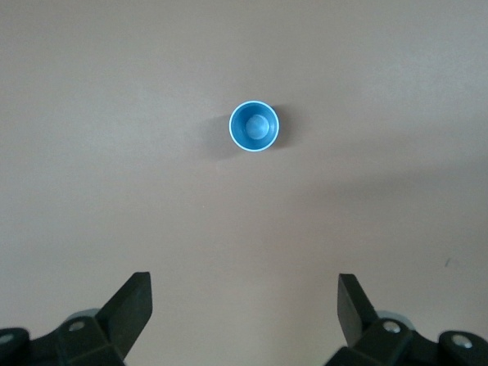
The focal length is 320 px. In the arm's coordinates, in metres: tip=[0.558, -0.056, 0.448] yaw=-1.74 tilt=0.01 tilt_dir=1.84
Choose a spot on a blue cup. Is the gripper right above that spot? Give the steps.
Blue cup: at (254, 122)
Going straight down, the gripper lands at: (261, 183)
Gap right in the image ≈ -0.012 m
Gap up in the image ≈ 0.116 m
Image right, in the arm's axes = (cos(yaw), sin(yaw)) = (cos(-1.74), sin(-1.74)) = (-0.168, -0.986)
Image up, in the arm's axes = (-sin(yaw), cos(yaw)) = (0.986, -0.168)
Move = gap right * image right + gap up * image up = -0.012 * (-0.168, -0.986) + 0.116 * (0.986, -0.168) = (0.116, -0.008) m
Target = tip + move = (0.558, -0.056) + (0.116, -0.008) = (0.674, -0.064) m
Length of the move = sqrt(0.116^2 + (-0.008)^2) = 0.116 m
Lined up (within 0.02 m)? 0.116 >= 0.02, so no
